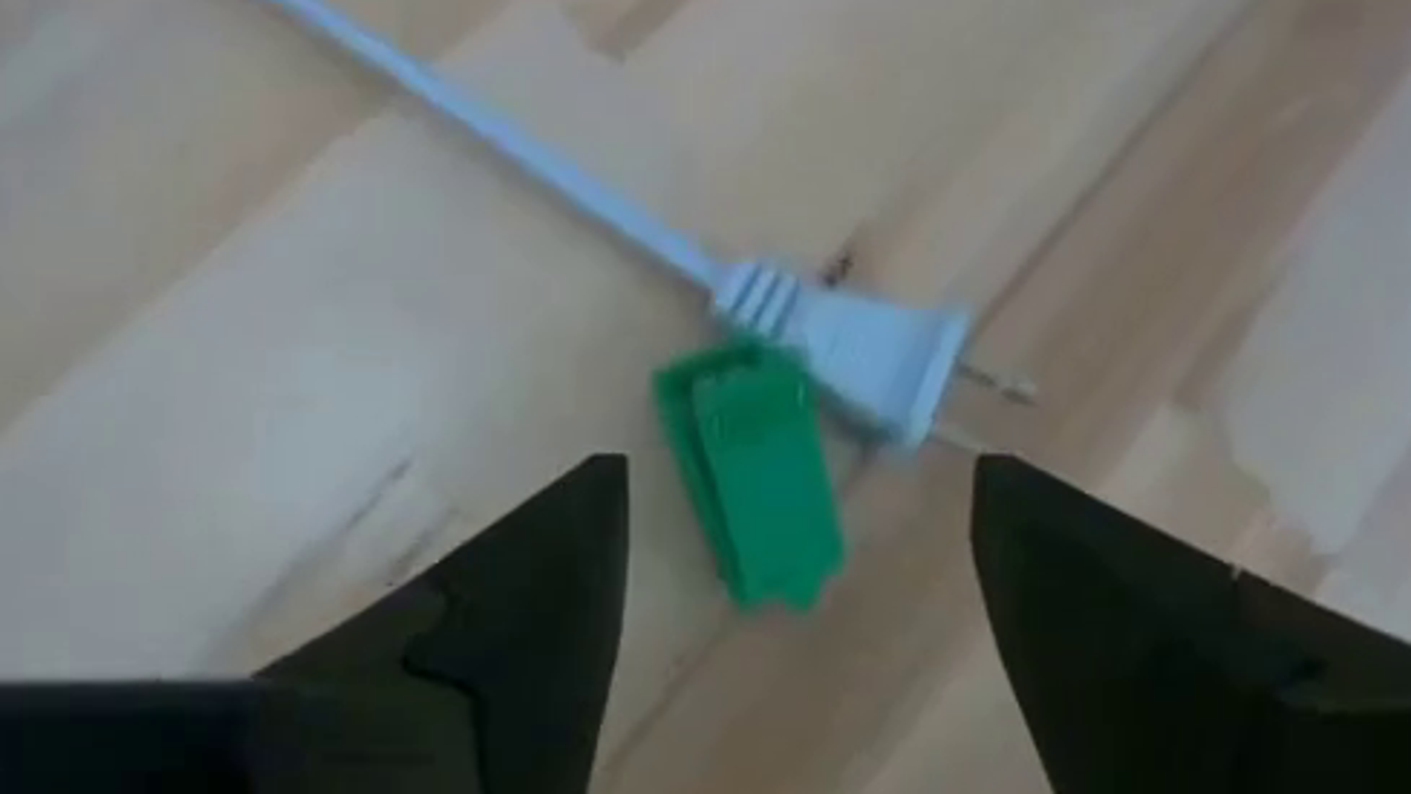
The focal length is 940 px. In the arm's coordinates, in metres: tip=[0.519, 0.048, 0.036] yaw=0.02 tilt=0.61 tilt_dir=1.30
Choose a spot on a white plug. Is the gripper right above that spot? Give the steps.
White plug: at (884, 365)
Spot straight below the gripper: (760, 503)
Offset right in the image ≈ 0.020 m
Offset up in the image ≈ 0.022 m
Image right, in the arm's axes = (cos(yaw), sin(yaw)) = (cos(0.02), sin(0.02)) = (1.000, 0.020)
Image up, in the arm's axes = (-sin(yaw), cos(yaw)) = (-0.020, 1.000)
Move = offset right · image right + offset up · image up = 0.020 · (1.000, 0.020) + 0.022 · (-0.020, 1.000) = (0.020, 0.022) m
New position = tip + move = (0.519, 0.048) + (0.020, 0.022) = (0.539, 0.070) m
Distance to move = √(0.020² + 0.022²) = 0.030 m
Lined up (within 0.02 m)? 0.030 ≥ 0.02, so no
